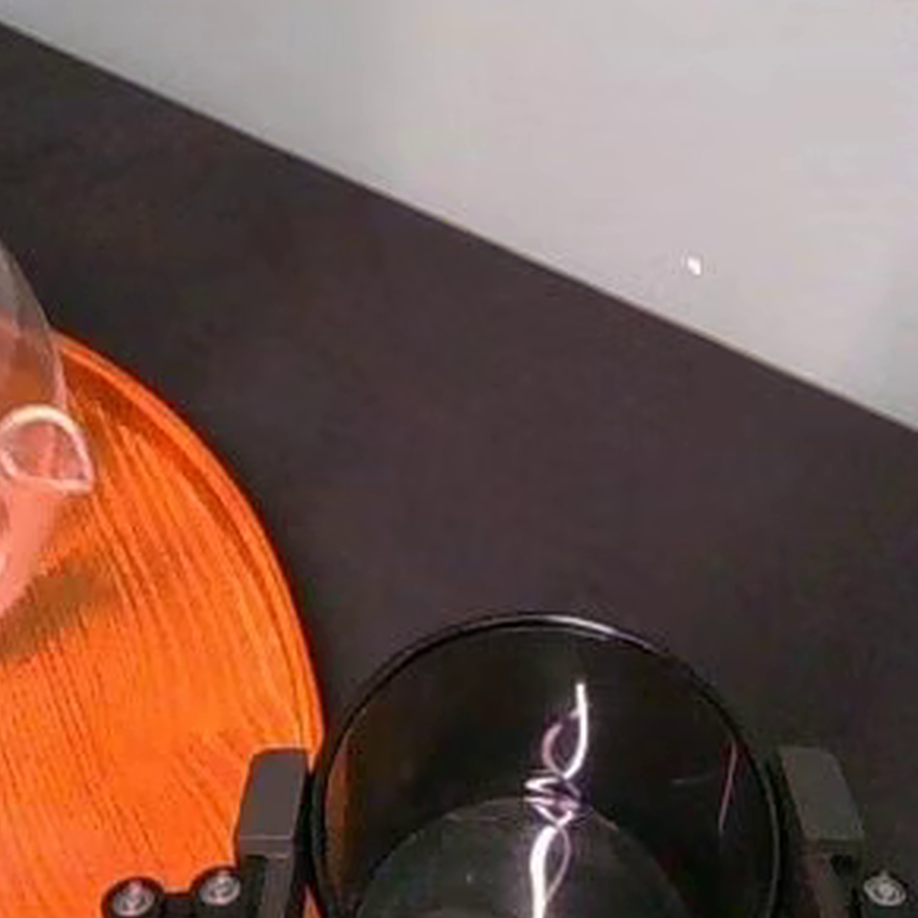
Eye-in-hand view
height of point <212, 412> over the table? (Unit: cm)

It's 0.0 cm up.

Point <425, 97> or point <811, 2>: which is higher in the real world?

Point <811, 2> is higher.

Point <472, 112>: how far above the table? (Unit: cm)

Its height is 3.8 cm.

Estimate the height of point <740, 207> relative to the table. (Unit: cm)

Its height is 4.1 cm.

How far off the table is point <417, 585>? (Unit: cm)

It's 0.0 cm up.

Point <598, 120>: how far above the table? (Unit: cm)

It's 5.0 cm up.

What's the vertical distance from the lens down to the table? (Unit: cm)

The camera is at 22.8 cm.

